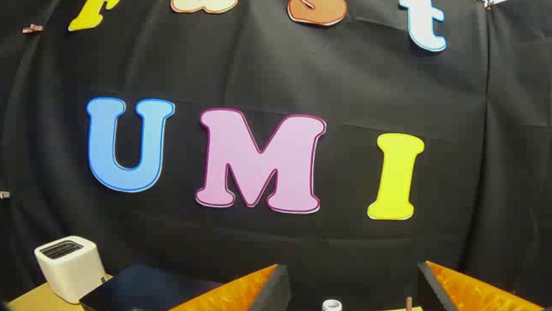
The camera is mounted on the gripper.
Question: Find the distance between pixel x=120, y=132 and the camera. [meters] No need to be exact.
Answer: 0.78 m

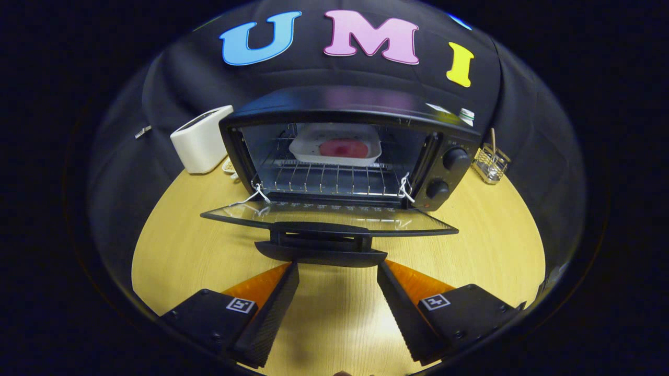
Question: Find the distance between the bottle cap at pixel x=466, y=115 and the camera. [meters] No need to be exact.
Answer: 0.28 m

